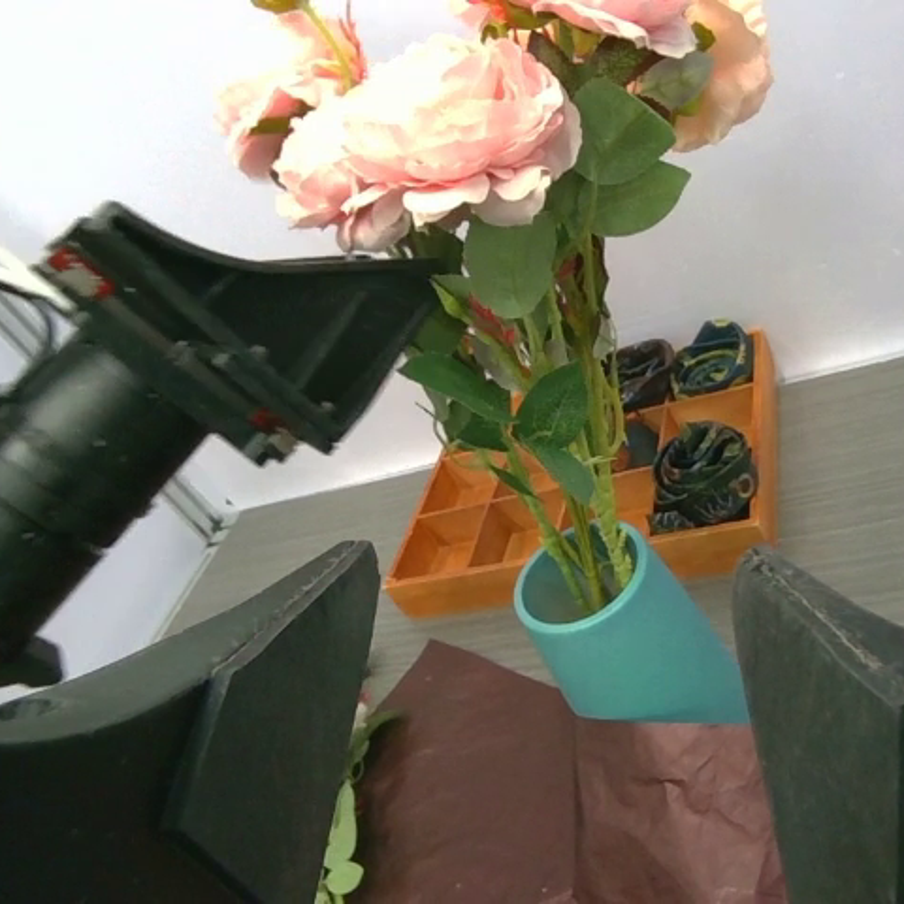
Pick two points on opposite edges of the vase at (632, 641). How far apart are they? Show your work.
True size ~ 7.7 cm
Edges: (557, 685), (696, 605)
Size in pixels = sqrt((696 - 557)**2 + (685 - 605)**2) = 160 px
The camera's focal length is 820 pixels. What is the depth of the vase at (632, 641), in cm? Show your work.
Distance = focal length * true size / size in pixels = 820 * 7.7 / 160 = 39.5 cm
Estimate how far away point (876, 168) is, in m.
0.661
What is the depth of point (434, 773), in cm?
61.4
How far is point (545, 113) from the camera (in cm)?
24.5
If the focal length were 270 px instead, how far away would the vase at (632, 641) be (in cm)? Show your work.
Distance = focal length * true size / size in pixels = 270 * 7.7 / 160 = 13.0 cm
